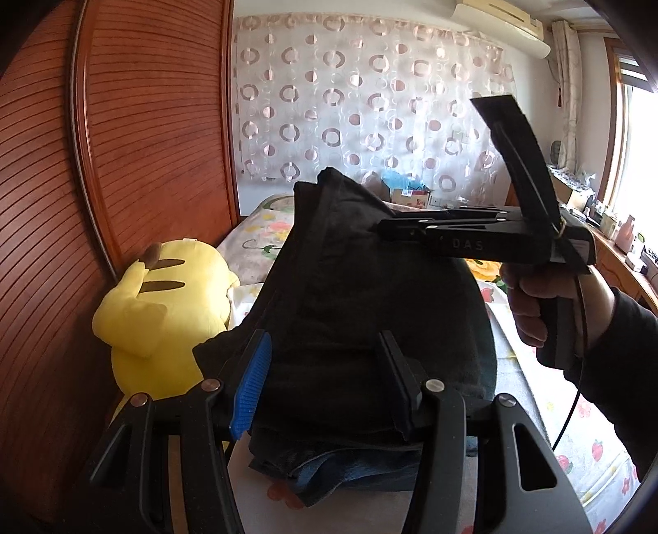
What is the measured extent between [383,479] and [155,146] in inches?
30.24

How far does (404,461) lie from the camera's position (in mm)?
106

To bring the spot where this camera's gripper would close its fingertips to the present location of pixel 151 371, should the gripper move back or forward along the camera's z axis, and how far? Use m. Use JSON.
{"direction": "forward", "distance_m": 0.143}

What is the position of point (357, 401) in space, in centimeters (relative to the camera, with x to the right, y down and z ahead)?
(1.5, 5.5, 10.1)

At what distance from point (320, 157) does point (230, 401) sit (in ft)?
6.311

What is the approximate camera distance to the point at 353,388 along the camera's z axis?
0.346 feet

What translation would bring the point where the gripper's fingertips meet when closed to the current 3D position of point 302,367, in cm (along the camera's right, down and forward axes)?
(-1.0, 0.8, -1.5)

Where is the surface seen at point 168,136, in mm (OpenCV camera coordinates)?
(-431, -391, 533)

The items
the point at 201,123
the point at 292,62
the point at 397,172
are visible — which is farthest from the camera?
the point at 397,172

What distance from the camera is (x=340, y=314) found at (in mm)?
134

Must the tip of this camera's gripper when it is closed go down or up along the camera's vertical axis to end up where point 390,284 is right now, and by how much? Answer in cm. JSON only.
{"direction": "up", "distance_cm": 3.1}

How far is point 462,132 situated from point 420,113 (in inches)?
13.90

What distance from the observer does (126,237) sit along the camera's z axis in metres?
0.459

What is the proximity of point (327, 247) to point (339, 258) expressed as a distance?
11mm

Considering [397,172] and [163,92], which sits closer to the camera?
[163,92]

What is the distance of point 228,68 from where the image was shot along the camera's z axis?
69.2 centimetres

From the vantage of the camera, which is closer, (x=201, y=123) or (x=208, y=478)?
(x=208, y=478)

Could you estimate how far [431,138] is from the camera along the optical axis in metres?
1.556

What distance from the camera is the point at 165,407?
65 mm

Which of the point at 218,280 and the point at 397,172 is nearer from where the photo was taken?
the point at 218,280

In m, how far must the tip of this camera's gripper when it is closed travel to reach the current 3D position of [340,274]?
0.042

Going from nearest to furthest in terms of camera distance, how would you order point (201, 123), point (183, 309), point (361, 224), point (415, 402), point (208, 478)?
point (208, 478) < point (415, 402) < point (361, 224) < point (183, 309) < point (201, 123)

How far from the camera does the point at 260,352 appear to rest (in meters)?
0.097

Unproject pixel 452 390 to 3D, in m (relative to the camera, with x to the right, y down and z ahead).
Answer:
(0.042, 0.037, 0.068)

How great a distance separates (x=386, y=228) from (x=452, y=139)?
6.327 feet

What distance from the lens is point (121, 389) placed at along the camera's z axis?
291mm

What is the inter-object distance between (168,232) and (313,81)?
4.929ft
